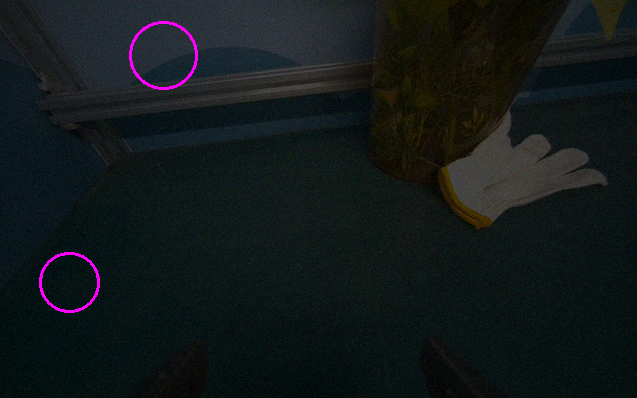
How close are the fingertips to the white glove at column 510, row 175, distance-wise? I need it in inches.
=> 10.7
